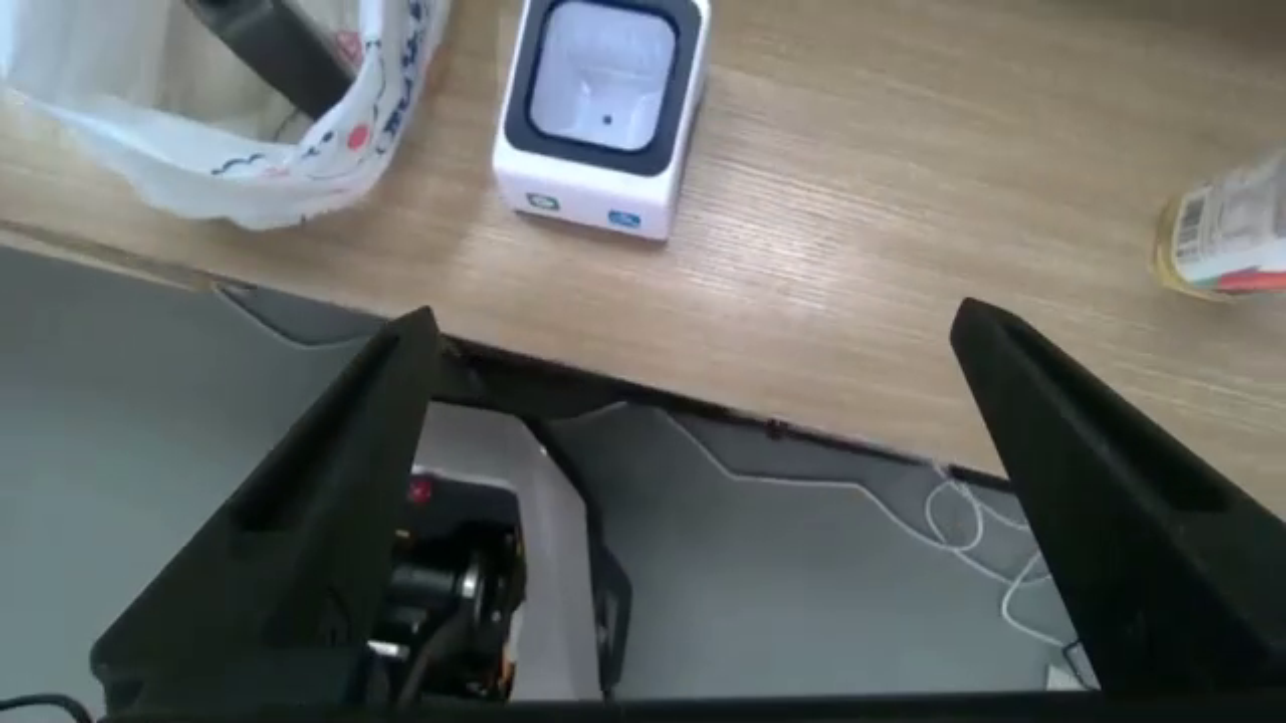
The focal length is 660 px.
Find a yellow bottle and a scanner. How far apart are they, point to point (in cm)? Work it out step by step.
Yellow bottle: at (1226, 229), depth ≈ 31.9 cm
Scanner: at (599, 111), depth ≈ 32.3 cm
Offset across the image ≈ 31.2 cm
Depth offset = 32.3 - 31.9 = 0.4 cm
Total distance = √(offset across the image² + depth offset²) = √(31.2² + 0.4²) = 31.2 cm
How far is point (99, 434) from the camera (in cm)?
110.0
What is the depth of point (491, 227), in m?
0.378
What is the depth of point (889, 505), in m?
1.103
